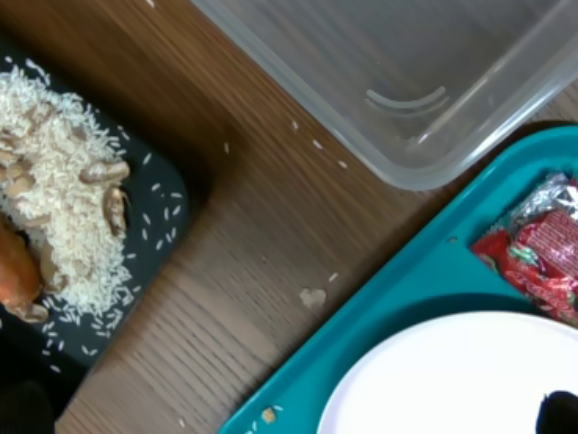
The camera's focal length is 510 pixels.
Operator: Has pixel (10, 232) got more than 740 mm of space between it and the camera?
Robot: no
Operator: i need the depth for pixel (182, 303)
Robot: 309 mm
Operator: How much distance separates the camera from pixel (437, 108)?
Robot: 258 mm
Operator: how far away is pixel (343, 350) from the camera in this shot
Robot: 288 mm
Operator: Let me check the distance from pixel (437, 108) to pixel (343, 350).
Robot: 141 mm
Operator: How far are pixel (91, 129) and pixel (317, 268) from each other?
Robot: 153 mm
